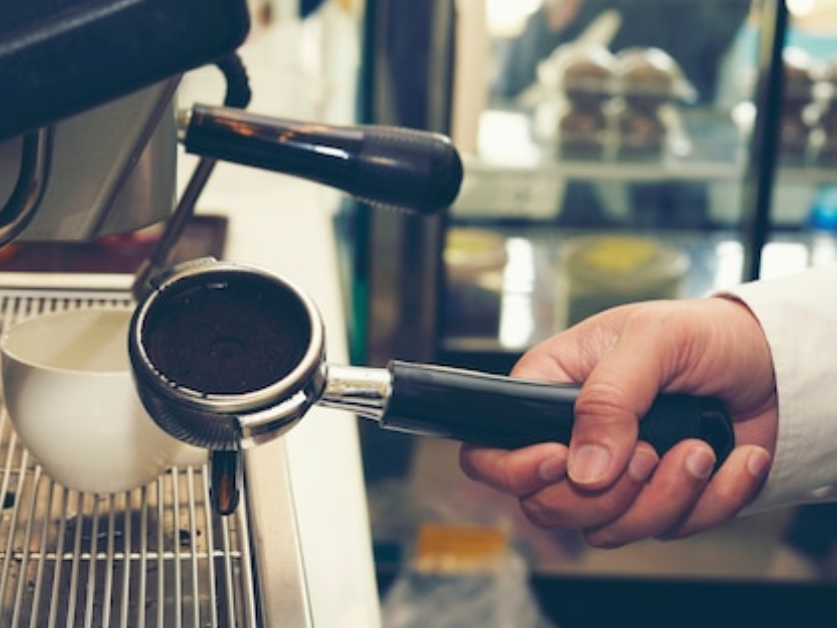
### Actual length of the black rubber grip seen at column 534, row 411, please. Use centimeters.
Probably 12.7 cm.

